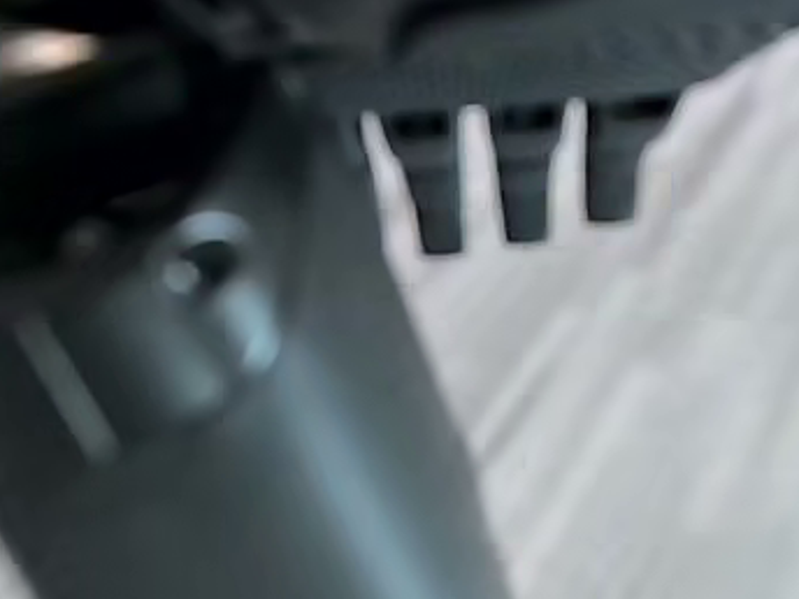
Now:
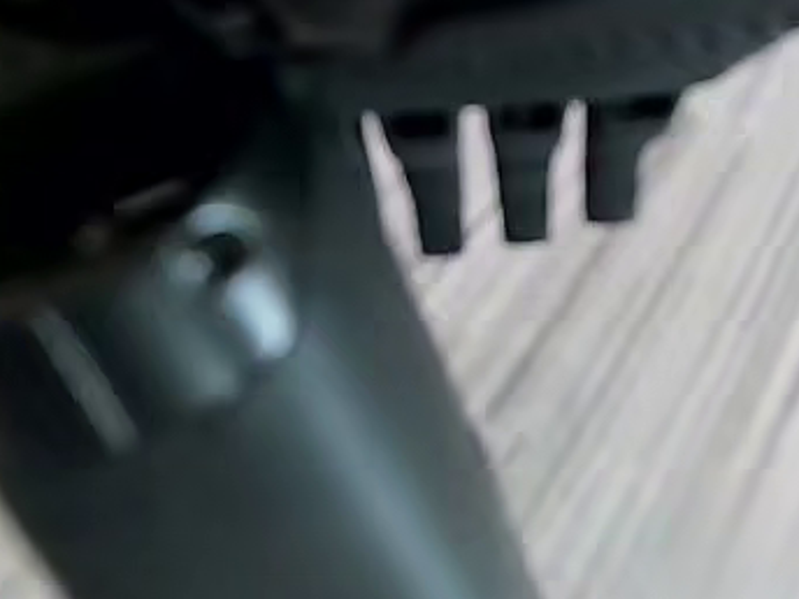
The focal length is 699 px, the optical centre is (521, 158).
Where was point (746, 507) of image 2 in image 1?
hidden
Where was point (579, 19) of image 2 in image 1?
on the gripper
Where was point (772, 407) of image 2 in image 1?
hidden
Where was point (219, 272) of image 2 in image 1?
on the gripper
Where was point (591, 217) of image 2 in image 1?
on the gripper
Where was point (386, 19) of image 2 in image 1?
on the gripper
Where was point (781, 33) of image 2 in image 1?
on the gripper
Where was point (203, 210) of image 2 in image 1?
on the gripper
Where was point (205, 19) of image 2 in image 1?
on the gripper
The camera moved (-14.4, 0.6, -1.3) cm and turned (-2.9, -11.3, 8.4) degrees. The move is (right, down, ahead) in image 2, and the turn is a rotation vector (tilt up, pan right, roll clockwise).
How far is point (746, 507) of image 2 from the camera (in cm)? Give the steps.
Same point in image 1: hidden, so can't triangulate
Depth by eye ≈ 54.9 cm
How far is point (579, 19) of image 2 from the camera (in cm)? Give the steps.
Same point in image 1: it moves with the camera, so can't triangulate
Depth by eye ≈ 6.1 cm
